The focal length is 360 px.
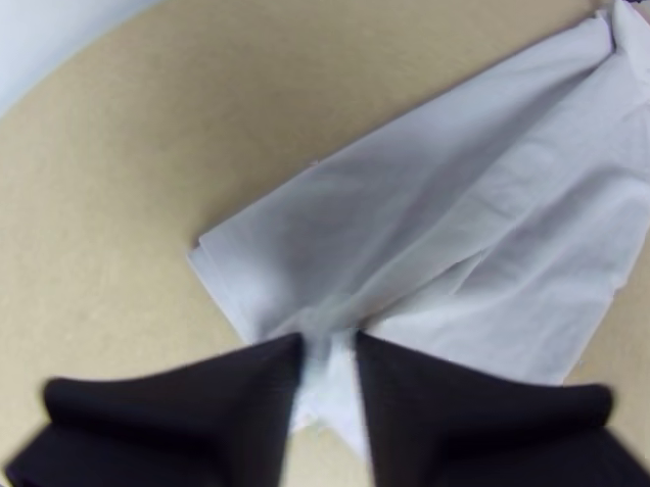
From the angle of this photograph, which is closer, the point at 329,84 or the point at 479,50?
the point at 329,84

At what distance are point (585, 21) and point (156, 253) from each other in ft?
1.611

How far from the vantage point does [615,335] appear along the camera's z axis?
0.193 meters

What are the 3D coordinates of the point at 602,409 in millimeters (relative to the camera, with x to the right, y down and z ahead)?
(43, 26, 37)

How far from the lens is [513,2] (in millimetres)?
269

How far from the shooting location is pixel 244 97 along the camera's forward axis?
20.0 centimetres

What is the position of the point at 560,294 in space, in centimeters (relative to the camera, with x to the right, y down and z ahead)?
(15.2, 3.3, 19.0)

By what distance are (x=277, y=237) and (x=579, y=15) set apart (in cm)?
47.8

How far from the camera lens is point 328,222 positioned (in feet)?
0.607

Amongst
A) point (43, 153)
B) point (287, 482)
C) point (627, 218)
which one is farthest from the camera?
point (627, 218)

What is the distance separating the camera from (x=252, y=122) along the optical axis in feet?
0.645

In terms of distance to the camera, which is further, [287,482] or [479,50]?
[479,50]

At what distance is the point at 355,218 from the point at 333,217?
0.037 feet

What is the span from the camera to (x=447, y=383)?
0.059 meters

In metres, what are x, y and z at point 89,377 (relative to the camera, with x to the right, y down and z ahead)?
(-0.130, 0.074, 0.153)

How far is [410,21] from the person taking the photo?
0.769ft

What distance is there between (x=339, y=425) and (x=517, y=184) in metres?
0.177

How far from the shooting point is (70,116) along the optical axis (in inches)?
7.30

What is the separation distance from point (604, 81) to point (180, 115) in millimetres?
383

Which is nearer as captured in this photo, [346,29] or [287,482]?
[287,482]

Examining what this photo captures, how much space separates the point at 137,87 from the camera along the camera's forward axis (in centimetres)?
19.5

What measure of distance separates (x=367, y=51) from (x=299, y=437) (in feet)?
0.803

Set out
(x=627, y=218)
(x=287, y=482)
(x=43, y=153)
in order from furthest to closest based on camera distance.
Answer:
(x=627, y=218) → (x=43, y=153) → (x=287, y=482)
